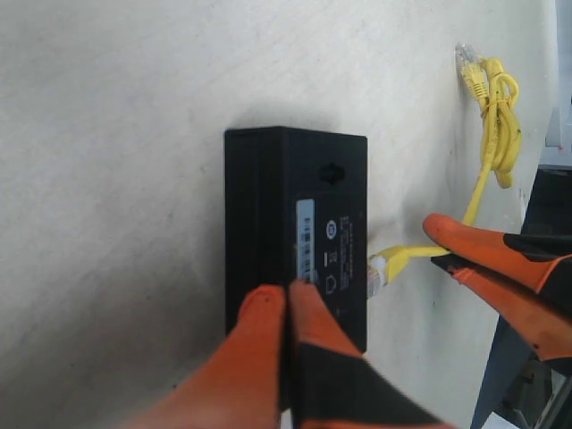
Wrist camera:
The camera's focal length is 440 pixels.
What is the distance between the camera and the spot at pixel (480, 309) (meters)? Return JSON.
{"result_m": 0.392}
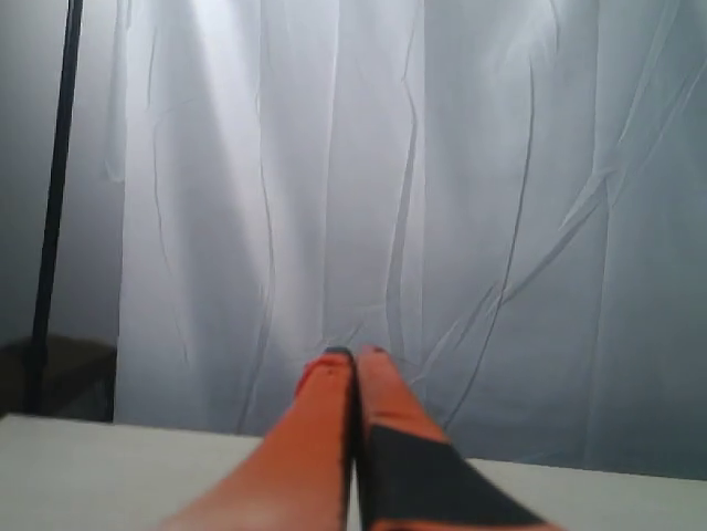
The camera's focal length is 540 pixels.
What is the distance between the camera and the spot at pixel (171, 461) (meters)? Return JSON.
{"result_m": 0.642}
